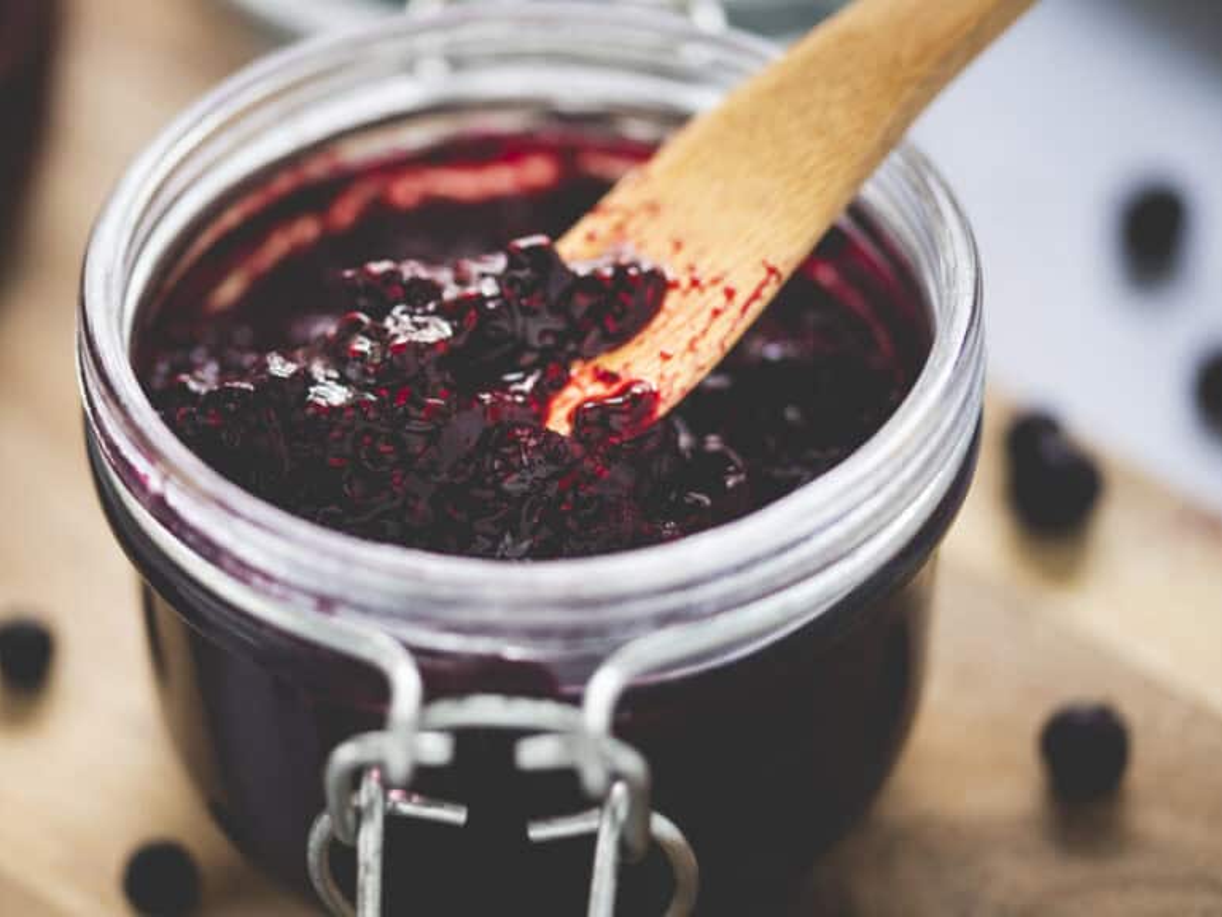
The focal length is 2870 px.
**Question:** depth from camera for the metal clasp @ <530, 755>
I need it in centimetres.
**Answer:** I'd say 25.7 centimetres.

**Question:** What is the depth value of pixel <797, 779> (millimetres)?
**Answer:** The depth is 296 millimetres.

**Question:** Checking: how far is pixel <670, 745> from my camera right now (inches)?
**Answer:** I'd estimate 11.1 inches.

